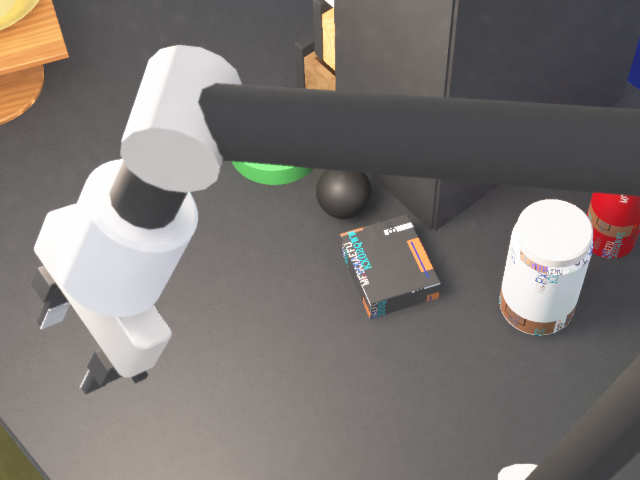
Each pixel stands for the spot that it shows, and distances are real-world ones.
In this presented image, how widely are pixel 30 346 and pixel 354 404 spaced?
0.319m

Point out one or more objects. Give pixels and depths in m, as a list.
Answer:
- ball [343, 193]: 1.148 m

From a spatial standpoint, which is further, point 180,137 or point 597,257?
point 597,257

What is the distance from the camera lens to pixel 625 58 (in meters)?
1.210

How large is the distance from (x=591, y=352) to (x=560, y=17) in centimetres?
31.5

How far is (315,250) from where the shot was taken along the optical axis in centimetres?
117.0

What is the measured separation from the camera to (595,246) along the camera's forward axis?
1.145 meters

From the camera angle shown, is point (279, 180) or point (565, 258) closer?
point (565, 258)

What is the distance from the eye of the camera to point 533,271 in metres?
1.020

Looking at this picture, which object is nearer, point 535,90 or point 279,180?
point 535,90

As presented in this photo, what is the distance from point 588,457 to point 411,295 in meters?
0.396

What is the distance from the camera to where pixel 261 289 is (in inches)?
45.10

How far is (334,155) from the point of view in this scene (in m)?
0.564

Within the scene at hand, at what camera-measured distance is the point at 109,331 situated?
69.9 cm

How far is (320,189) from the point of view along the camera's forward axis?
3.810ft

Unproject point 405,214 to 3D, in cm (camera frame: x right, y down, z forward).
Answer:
(8.6, -2.6, 115.7)

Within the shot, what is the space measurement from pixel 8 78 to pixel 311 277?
0.435 m

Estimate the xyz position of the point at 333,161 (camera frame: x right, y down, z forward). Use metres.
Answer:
(0.007, -0.039, 0.567)
